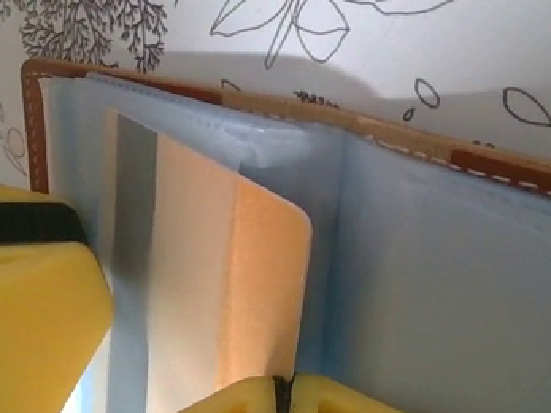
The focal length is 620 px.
The z-distance from the camera to point (547, 355) is 7 cm.
The scene depth at point (304, 291) is 9 cm.
The depth of point (13, 30) is 14 cm.
